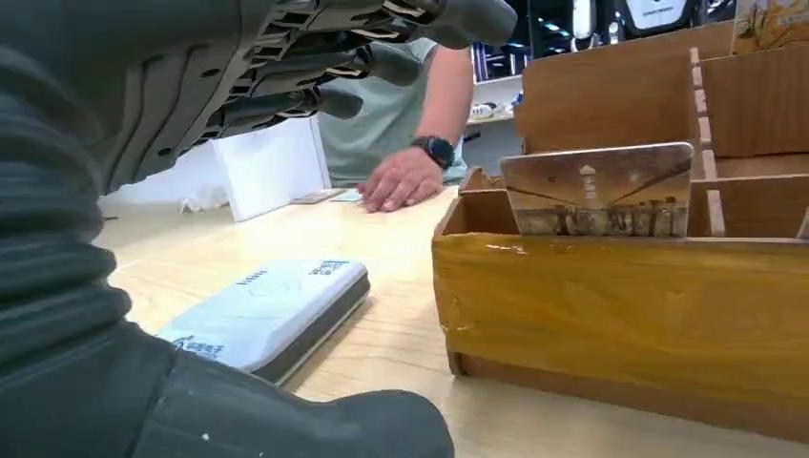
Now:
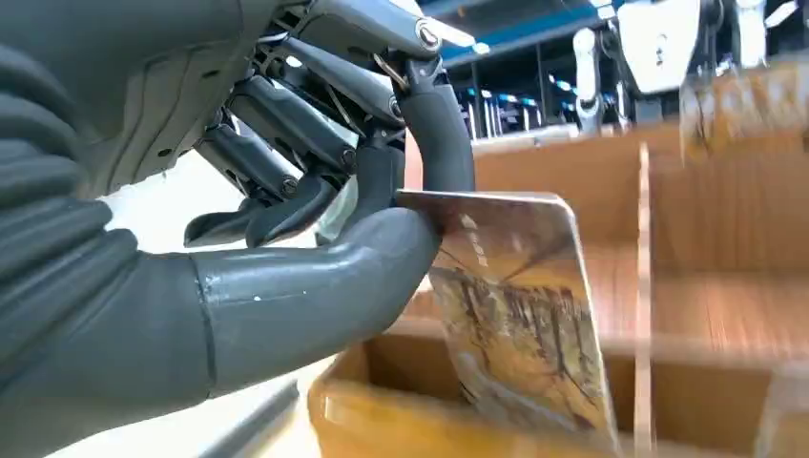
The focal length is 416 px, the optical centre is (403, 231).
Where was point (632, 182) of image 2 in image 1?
[680, 82]
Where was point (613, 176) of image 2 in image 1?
[659, 77]
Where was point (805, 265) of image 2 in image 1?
out of view
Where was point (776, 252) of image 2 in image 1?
[805, 133]
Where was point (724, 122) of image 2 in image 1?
[774, 17]
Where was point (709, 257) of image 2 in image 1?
[745, 142]
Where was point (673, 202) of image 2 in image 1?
[718, 93]
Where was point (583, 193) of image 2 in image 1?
[629, 95]
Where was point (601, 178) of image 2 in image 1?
[648, 80]
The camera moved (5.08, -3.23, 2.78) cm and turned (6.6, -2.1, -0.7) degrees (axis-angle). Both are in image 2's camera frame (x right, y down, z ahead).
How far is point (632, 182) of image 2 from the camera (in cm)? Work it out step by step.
In image 1: (680, 82)
Lens distortion: small
Corrected for the turn = (680, 82) rotated by (-6.6, 2.1, 0.7) degrees = (694, 135)
Shift in x = 694 - 632 = 62 px
Pixels from centre = 694 - 403 = 291 px
Depth = (focal length * move right - pixels from centre * move ahead) / shift = (416 * 5.08 - 291 * 2.78) / 62 = (2113.28 - 808.98) / 62 = 1304.3 / 62 = 21.0 cm
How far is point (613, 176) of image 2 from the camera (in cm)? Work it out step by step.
In image 1: (659, 77)
Lens distortion: small
Corrected for the turn = (659, 77) rotated by (-6.6, 2.1, 0.7) degrees = (673, 130)
Shift in x = 673 - 613 = 60 px
Pixels from centre = 673 - 403 = 270 px
Depth = (focal length * move right - pixels from centre * move ahead) / shift = (416 * 5.08 - 270 * 2.78) / 60 = (2113.28 - 750.6) / 60 = 1362.68 / 60 = 22.7 cm
